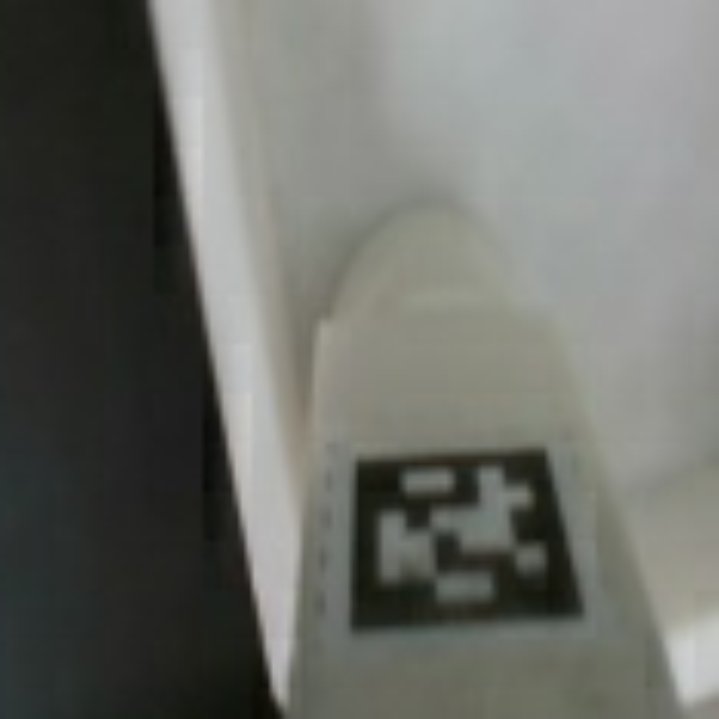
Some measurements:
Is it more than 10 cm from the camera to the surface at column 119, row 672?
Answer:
Yes
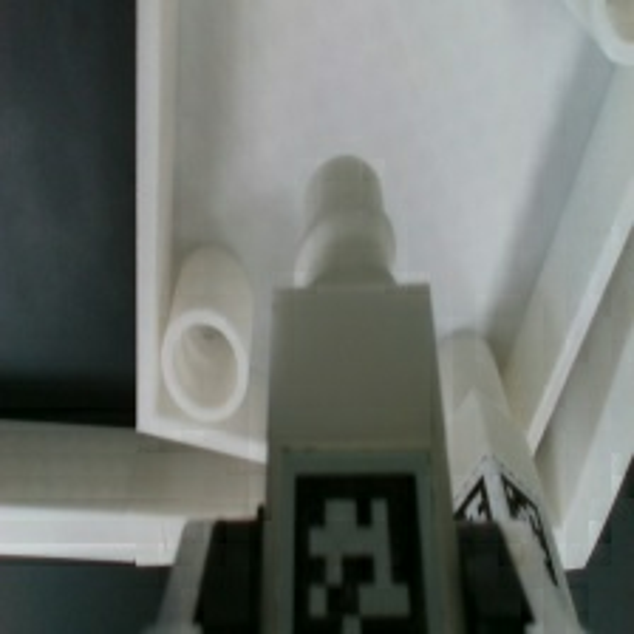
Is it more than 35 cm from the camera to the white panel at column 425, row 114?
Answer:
No
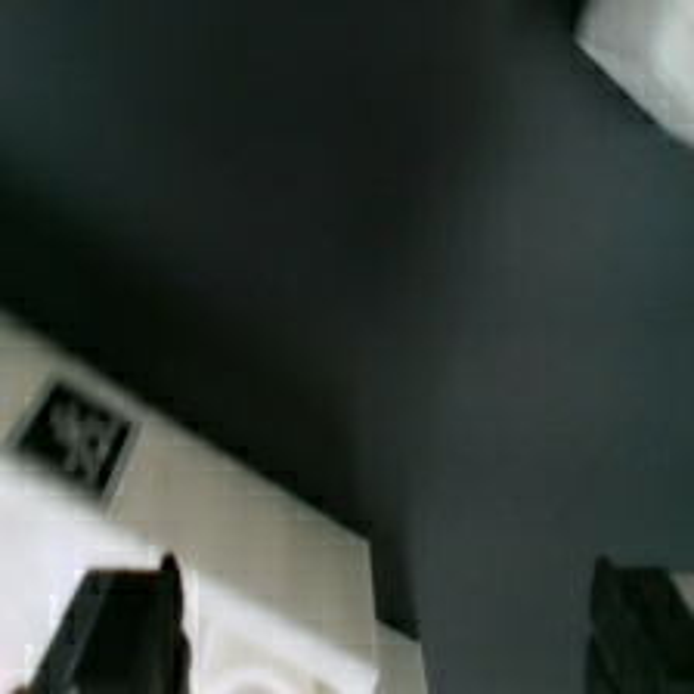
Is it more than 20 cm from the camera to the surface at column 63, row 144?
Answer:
No
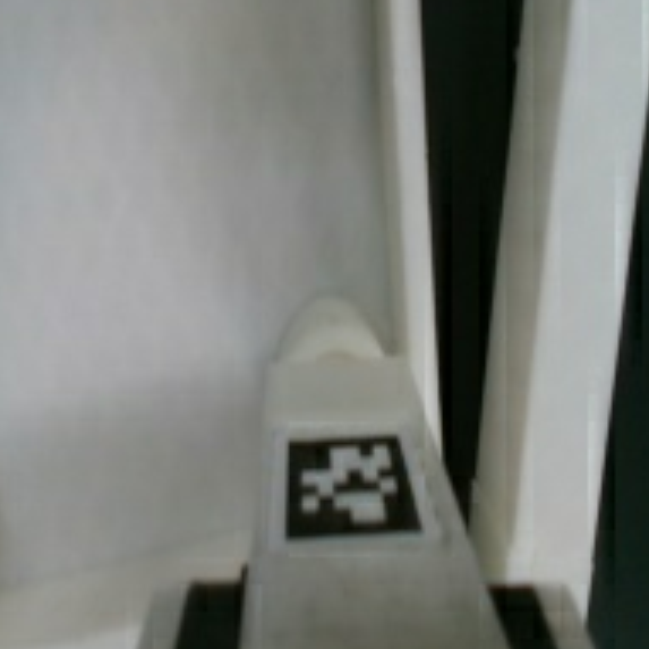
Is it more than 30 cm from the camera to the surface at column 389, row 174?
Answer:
No
